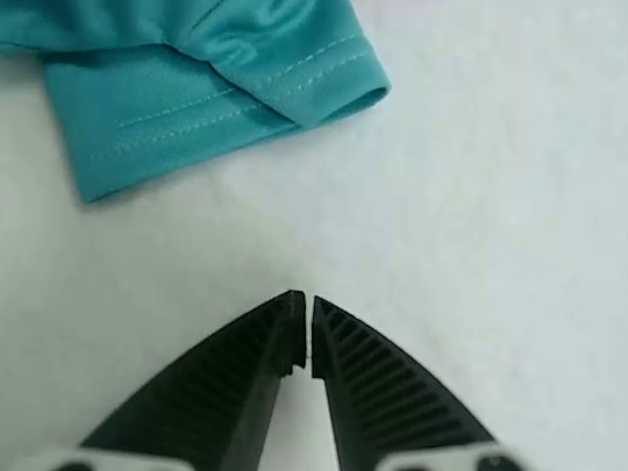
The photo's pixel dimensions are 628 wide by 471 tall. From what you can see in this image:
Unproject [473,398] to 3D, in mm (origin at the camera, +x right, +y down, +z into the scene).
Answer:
(51, 52, 166)

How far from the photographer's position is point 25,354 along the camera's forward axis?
156mm

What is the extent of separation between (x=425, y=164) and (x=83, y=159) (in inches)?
4.17

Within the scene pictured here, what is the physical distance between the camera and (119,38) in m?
0.151

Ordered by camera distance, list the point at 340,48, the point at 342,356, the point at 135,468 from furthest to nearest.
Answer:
the point at 340,48, the point at 342,356, the point at 135,468

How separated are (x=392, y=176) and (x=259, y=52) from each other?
57mm

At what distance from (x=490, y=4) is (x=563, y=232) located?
0.082 m

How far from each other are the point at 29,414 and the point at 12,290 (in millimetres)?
36

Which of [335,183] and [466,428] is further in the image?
[335,183]

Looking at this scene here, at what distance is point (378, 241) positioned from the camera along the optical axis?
169mm

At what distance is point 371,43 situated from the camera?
0.576 feet

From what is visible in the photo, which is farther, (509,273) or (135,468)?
(509,273)

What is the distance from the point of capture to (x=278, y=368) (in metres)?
0.117

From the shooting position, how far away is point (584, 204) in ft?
0.576

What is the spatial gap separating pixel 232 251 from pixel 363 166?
0.050 meters

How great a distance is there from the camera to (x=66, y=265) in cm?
15.9

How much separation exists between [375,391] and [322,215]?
8.0 centimetres

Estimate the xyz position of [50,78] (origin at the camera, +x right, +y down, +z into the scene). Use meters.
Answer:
(-0.078, -0.046, 0.158)

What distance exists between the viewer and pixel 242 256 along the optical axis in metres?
0.164

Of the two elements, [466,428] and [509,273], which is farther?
[509,273]

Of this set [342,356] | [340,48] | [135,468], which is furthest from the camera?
[340,48]

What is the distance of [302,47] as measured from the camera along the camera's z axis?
0.162 m

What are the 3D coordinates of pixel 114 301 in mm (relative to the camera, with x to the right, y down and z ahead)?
(-59, 20, 158)
